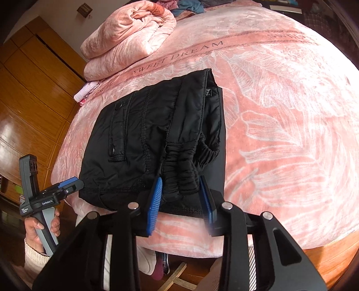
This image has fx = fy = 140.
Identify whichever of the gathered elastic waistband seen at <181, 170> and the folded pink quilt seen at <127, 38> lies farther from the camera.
It's the folded pink quilt.
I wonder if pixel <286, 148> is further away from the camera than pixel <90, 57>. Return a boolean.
false
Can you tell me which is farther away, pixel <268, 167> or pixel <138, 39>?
It's pixel <138, 39>.
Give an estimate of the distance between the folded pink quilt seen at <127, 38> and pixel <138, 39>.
Roughly 3 inches.
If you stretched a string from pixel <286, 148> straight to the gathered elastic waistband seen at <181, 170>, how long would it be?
Approximately 6 inches.
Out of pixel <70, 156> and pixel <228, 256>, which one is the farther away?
It would be pixel <70, 156>.
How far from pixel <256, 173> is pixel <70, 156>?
My estimate is 28 inches.
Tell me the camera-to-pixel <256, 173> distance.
Close to 6 inches.
